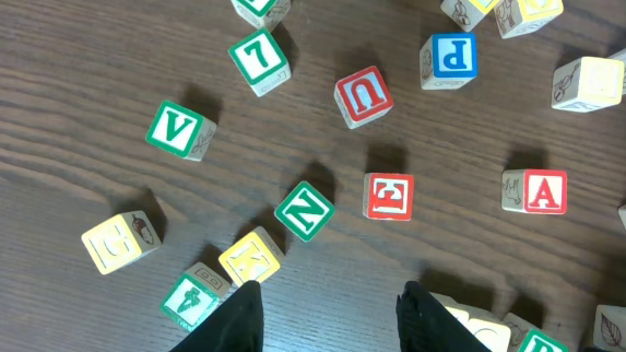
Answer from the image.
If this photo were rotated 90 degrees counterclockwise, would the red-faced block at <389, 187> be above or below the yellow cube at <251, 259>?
above

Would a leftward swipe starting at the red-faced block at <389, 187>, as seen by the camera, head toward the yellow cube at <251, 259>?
yes

